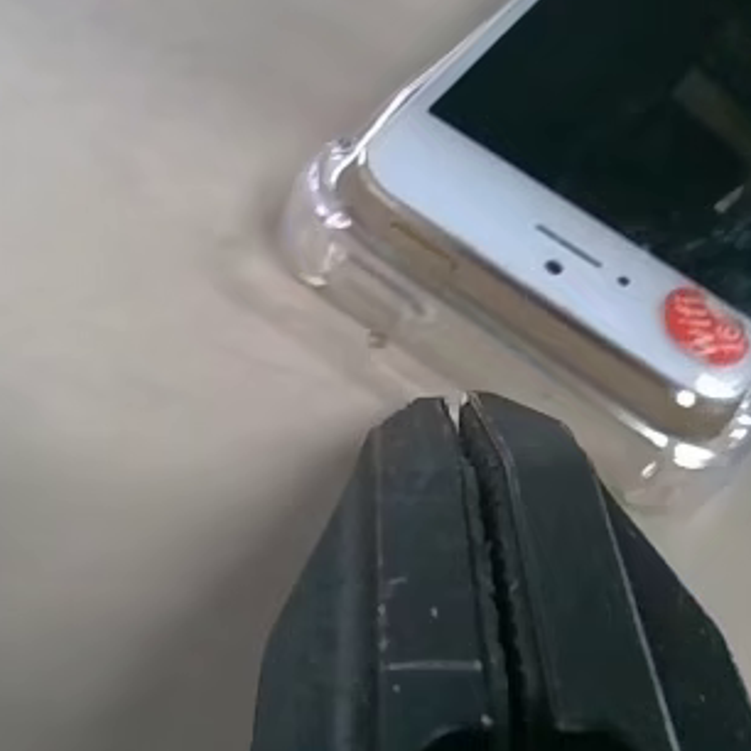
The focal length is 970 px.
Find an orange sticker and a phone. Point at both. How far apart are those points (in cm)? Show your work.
Orange sticker: at (710, 337), depth ≈ 11.5 cm
Phone: at (624, 168), depth ≈ 12.9 cm
Gap across the image ≈ 2.4 cm
Depth gap = 12.9 - 11.5 = 1.4 cm
Distance = √(gap across the image² + depth gap²) = √(2.4² + 1.4²) = 2.8 cm
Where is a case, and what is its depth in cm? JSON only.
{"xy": [651, 467], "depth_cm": 11.0}
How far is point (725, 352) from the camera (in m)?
0.114
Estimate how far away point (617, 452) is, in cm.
11.1
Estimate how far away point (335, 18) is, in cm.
14.3
